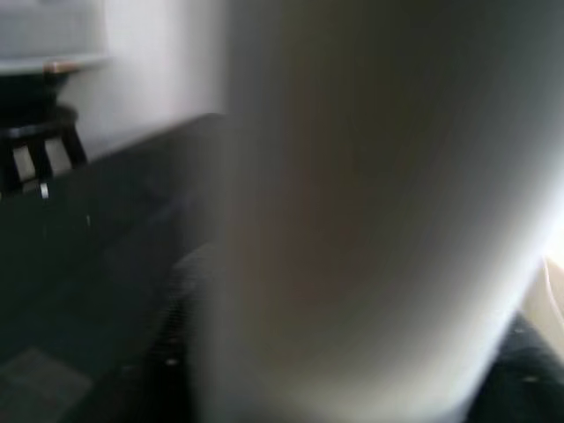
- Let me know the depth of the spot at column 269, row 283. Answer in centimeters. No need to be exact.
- Maybe 7cm.
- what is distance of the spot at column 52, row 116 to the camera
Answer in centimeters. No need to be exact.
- The spot at column 52, row 116 sits about 80cm away.
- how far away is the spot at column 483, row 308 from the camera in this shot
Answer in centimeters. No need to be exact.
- About 7cm.
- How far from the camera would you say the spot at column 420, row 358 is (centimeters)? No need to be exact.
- 7cm or so.
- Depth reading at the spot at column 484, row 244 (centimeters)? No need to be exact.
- The camera is 6cm from the spot at column 484, row 244.
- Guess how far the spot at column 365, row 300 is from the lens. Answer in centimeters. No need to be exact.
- Approximately 6cm.
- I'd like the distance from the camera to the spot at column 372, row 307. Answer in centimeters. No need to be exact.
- Looks like 7cm.
